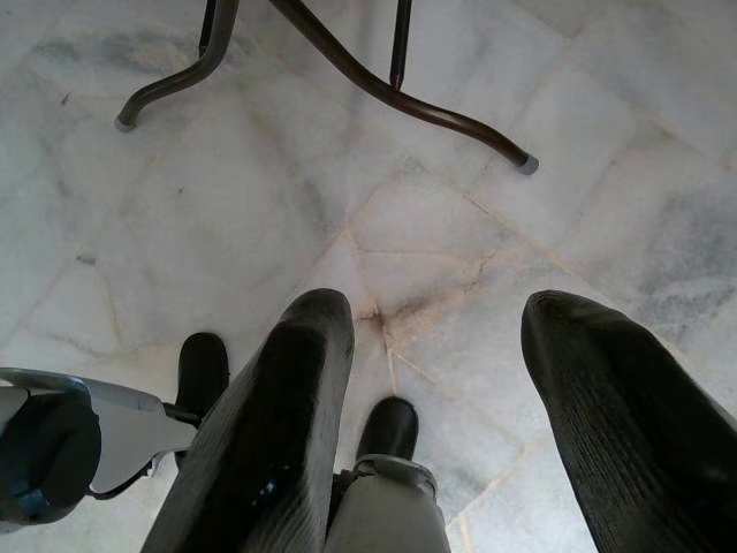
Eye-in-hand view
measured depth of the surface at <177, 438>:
47.1 cm
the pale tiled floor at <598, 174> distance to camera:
66.9 cm
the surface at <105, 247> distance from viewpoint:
72.5 cm
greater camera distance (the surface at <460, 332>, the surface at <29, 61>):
the surface at <29, 61>
